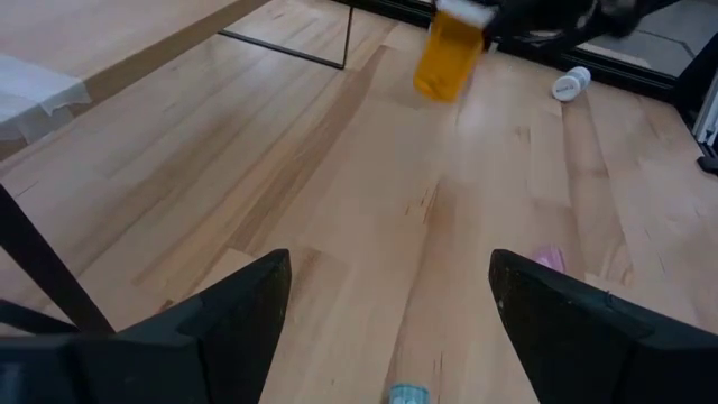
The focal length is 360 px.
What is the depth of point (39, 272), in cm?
13.8
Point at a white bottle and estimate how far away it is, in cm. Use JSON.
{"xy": [574, 80], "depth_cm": 52.2}
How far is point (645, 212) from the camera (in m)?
0.386
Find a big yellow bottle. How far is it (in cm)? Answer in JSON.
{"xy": [454, 45], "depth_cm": 27.3}
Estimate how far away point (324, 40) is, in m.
0.533
